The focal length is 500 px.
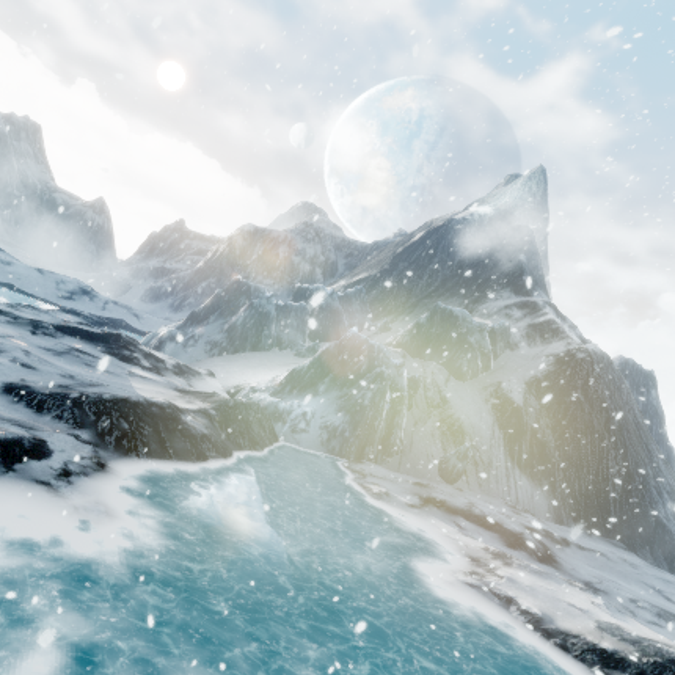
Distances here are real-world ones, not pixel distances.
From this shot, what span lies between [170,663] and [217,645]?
821 millimetres

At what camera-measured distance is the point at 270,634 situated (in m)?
7.58

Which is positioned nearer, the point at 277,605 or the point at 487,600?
the point at 277,605

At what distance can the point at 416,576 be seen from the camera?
12019 millimetres

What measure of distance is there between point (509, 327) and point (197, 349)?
22159 mm

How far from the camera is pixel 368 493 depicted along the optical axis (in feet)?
58.7

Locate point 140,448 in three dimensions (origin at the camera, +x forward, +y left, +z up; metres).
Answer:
(12.22, 4.79, -2.65)

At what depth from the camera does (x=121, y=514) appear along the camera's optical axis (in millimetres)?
8845

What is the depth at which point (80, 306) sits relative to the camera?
167 feet

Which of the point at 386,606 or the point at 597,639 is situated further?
the point at 597,639

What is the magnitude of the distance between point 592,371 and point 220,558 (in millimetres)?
28793

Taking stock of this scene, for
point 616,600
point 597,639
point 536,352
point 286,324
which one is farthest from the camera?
point 286,324

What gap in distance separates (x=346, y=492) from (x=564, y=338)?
26.3 m

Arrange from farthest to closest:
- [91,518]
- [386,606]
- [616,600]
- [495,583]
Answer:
1. [616,600]
2. [495,583]
3. [386,606]
4. [91,518]

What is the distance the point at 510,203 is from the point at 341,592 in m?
55.3

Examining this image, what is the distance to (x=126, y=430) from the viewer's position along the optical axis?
1222 centimetres

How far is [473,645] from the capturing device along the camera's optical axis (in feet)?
32.4

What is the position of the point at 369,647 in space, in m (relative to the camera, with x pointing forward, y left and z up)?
(8.37, -0.48, -4.80)

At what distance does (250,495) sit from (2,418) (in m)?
6.24

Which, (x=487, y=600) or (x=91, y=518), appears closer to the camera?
(x=91, y=518)

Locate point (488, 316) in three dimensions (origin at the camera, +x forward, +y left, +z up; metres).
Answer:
(40.45, -11.90, 1.81)

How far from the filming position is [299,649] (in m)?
7.51

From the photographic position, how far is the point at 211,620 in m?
7.32
